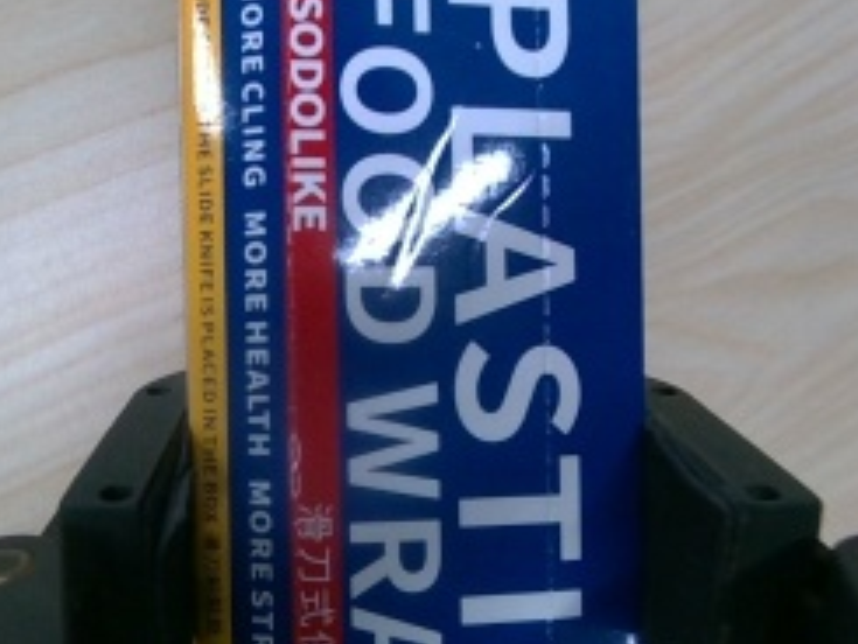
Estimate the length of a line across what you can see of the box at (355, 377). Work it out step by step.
Actual size ~ 5.0 cm
Opposite edges: (189, 380), (638, 373)
Apparent size = sqrt((638 - 189)**2 + (380 - 373)**2) = 449 px
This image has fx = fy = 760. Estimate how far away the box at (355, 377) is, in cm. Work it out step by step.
Distance = focal length * actual size / apparent size = 760 * 5.0 / 449 = 8.5 cm
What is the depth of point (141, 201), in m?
0.172
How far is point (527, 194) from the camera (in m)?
0.085
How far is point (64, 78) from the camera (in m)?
0.166
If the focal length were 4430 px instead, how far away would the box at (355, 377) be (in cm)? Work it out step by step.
Distance = focal length * actual size / apparent size = 4430 * 5.0 / 449 = 49.3 cm
